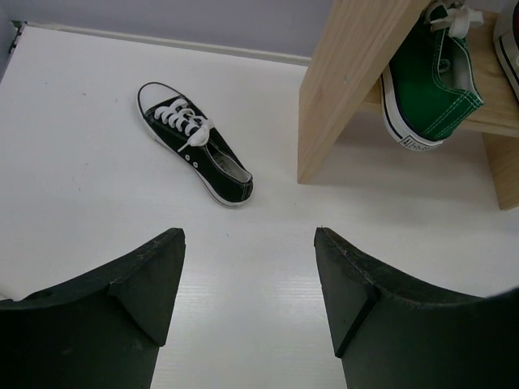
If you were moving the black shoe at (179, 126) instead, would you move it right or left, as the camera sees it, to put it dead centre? Right
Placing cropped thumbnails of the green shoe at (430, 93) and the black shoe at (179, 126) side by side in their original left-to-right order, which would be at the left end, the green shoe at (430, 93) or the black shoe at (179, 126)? The black shoe
